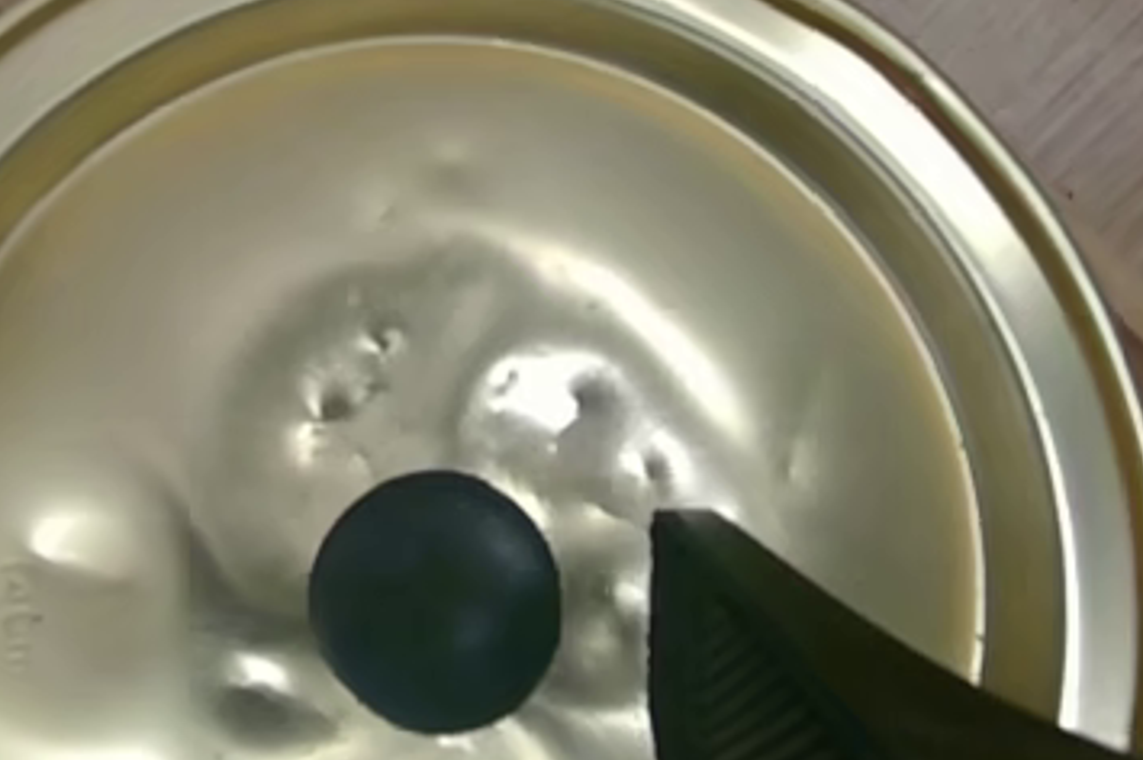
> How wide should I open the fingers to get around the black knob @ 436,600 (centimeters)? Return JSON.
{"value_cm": 2.5}
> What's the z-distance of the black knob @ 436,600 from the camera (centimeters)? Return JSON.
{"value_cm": 11.8}
